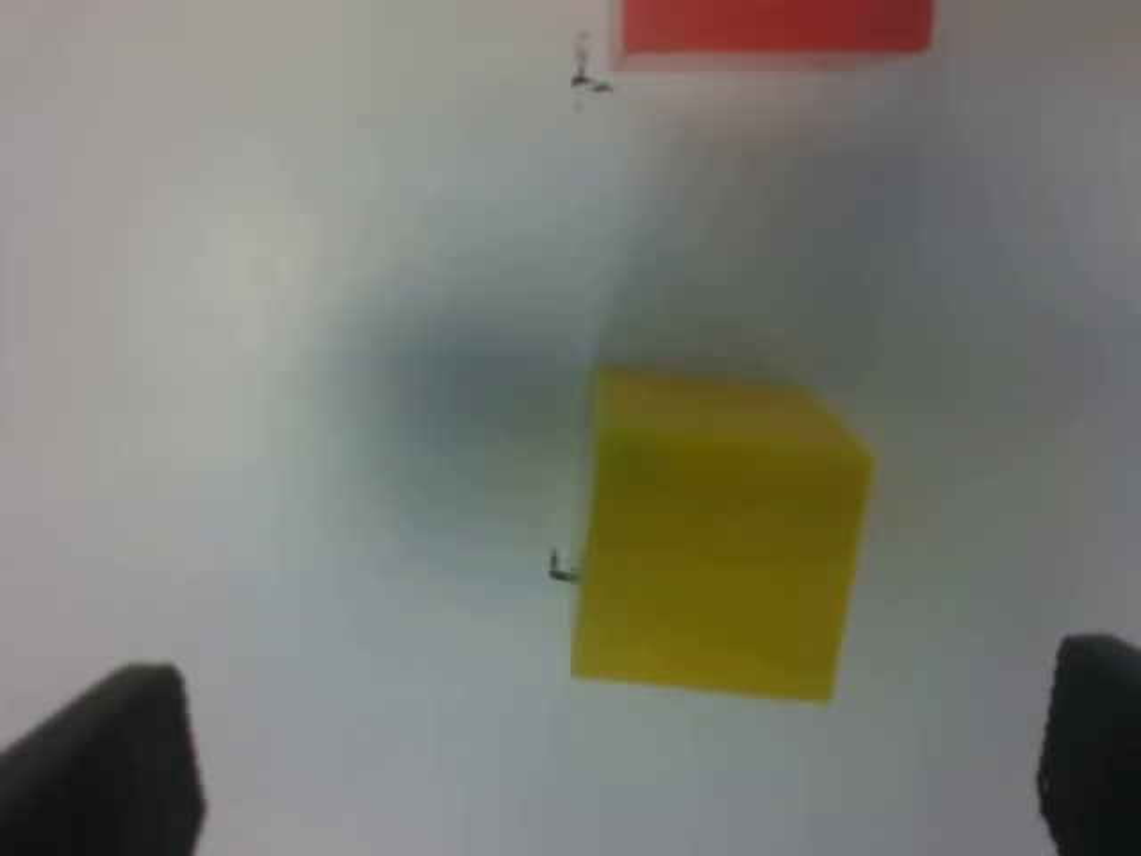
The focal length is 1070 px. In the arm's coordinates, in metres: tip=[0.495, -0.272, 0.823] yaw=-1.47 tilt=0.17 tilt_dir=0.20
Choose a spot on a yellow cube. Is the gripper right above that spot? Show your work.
Yellow cube: pixel (714, 530)
Spot straight below the gripper: (602, 592)
Gap right in the image ≈ 0.016 m
Gap up in the image ≈ 0.009 m
Image right, in the arm's axes = (cos(yaw), sin(yaw)) = (cos(-1.47), sin(-1.47)) = (0.101, -0.995)
Image up, in the arm's axes = (-sin(yaw), cos(yaw)) = (0.995, 0.101)
Move = gap right · image right + gap up · image up = 0.016 · (0.101, -0.995) + 0.009 · (0.995, 0.101) = (0.011, -0.015) m
New position = tip + move = (0.495, -0.272) + (0.011, -0.015) = (0.506, -0.287) m
Distance to move = √(0.011² + (-0.015)²) = 0.019 m
Lined up (within 0.02 m)? 0.019 < 0.02, so yes
